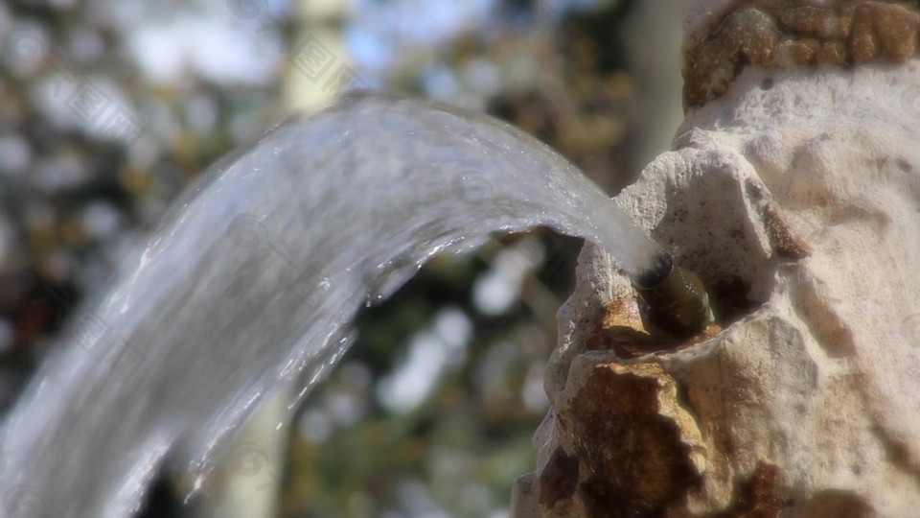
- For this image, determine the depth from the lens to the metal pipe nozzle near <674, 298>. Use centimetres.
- Approx. 70.5 centimetres.
